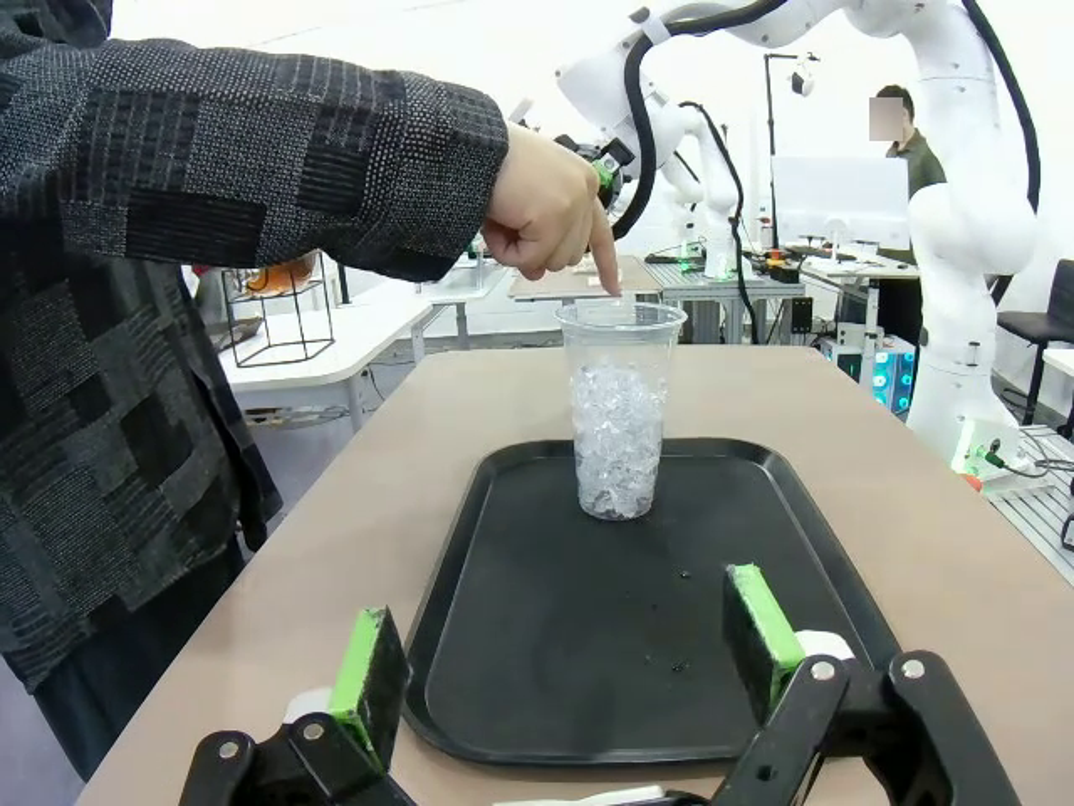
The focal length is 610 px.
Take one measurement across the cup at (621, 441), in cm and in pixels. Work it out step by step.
Physical span ~ 16.3 cm
Edges: (621, 301), (621, 519)
Apparent span = 519 - 301 = 218 px
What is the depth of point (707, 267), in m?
2.335
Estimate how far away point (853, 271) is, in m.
2.136
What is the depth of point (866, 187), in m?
2.011
